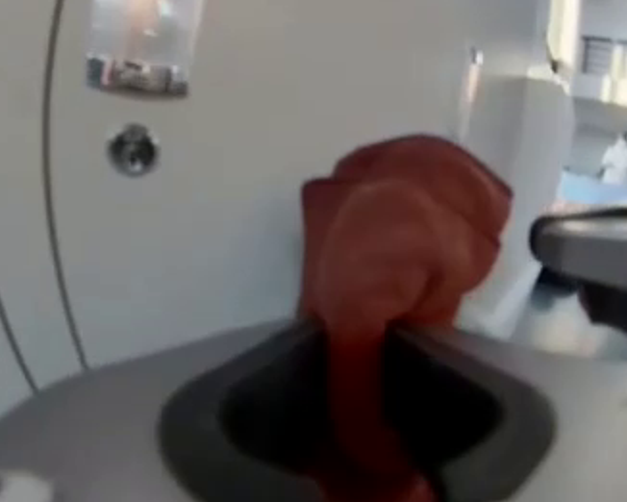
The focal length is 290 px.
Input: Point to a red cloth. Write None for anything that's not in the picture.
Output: 393,227
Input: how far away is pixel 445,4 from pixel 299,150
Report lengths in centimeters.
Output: 18.9 cm
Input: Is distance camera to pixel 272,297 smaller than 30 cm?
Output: Yes
